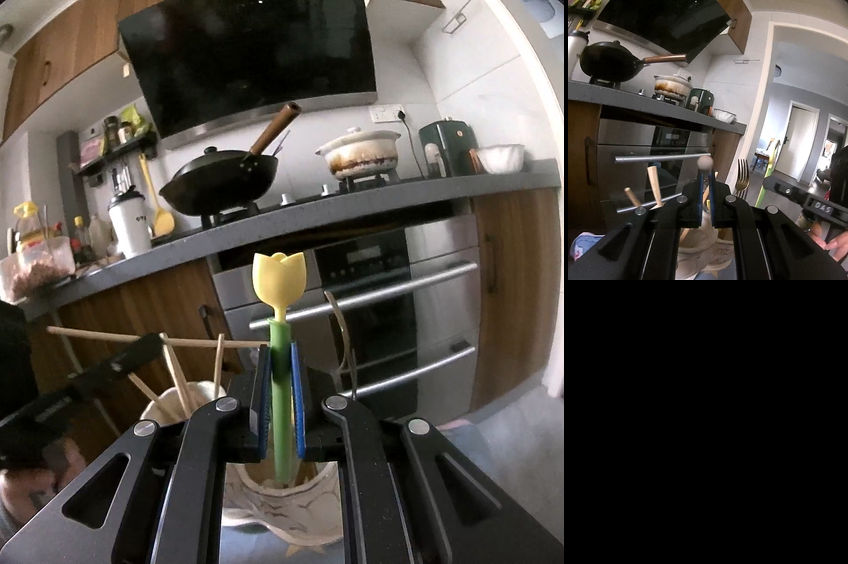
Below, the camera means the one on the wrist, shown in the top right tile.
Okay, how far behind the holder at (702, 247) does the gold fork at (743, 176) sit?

12.9 centimeters

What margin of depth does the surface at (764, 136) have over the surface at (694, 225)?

332.7 centimeters

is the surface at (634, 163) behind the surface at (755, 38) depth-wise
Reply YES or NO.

NO

